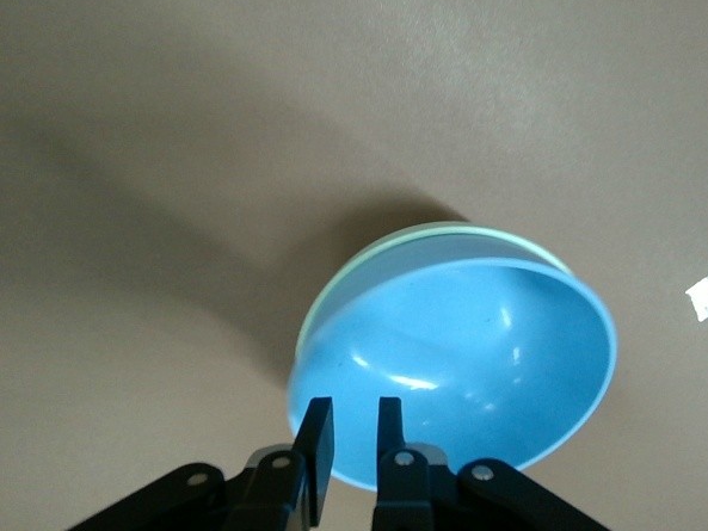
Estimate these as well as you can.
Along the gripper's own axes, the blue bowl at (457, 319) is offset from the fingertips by 2 inches right, 1 inch up and 3 inches forward.
